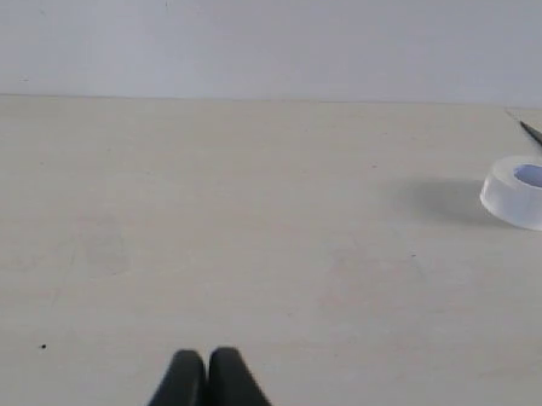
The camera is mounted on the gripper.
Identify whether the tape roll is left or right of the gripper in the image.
Right, judging by the image.
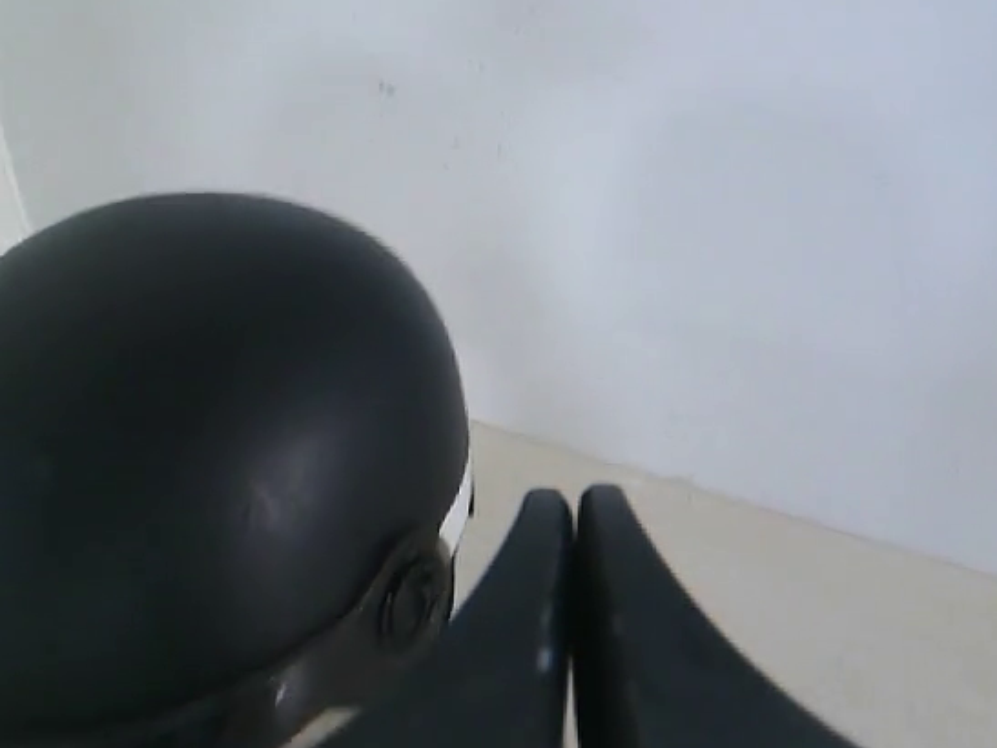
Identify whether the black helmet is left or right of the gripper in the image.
Left, judging by the image.
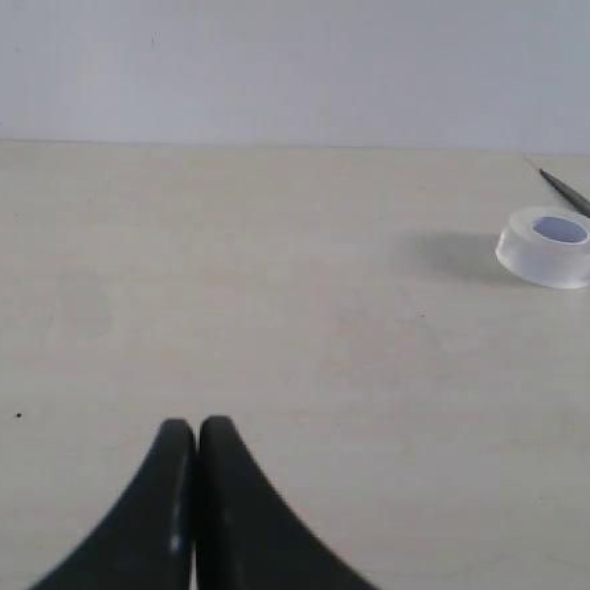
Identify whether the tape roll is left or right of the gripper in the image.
Right, judging by the image.
